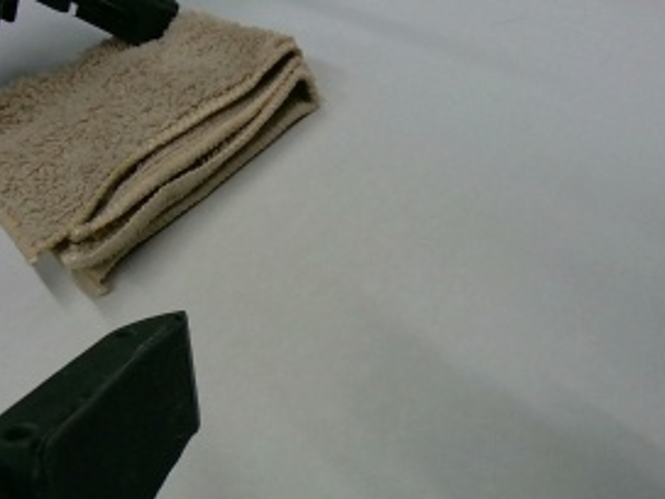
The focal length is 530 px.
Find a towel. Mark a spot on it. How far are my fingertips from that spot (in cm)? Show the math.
Where the fingertips would meet: at (439, 334), depth: about 11.2 cm
Towel: at (94, 147), depth: about 20.2 cm
Ahead = object depth - fingertip depth = 20.2 - 11.2 = 9.0 cm
Right of the fingertips: about -12.5 cm
Down from the fingertips: about -6.5 cm
Total distance = sqrt(ahead^2 + right^2 + down^2) = sqrt(9.0^2 + (-12.5)^2 + (-6.5)^2) = 16.7 cm
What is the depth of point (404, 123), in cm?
20.6
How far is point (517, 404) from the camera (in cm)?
13.7
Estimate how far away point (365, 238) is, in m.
0.18
